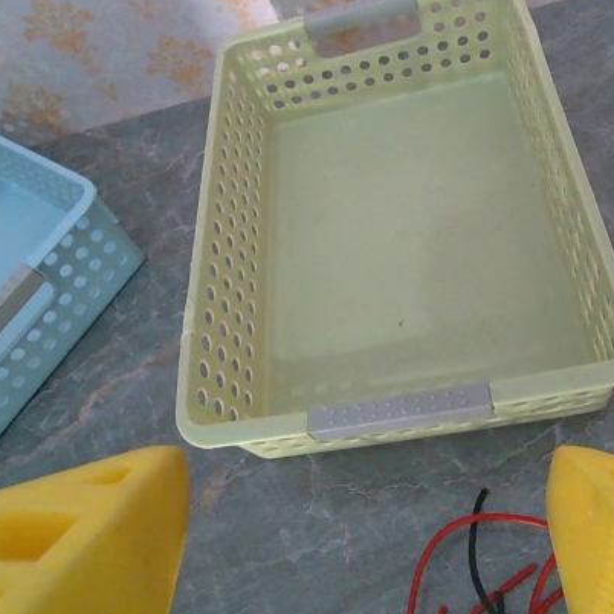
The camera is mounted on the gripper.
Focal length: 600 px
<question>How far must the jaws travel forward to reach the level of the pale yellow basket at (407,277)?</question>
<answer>26.5 centimeters</answer>
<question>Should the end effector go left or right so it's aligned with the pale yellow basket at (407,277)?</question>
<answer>right</answer>
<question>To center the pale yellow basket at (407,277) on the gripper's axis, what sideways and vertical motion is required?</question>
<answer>right 2.5 centimeters, down 10.9 centimeters</answer>
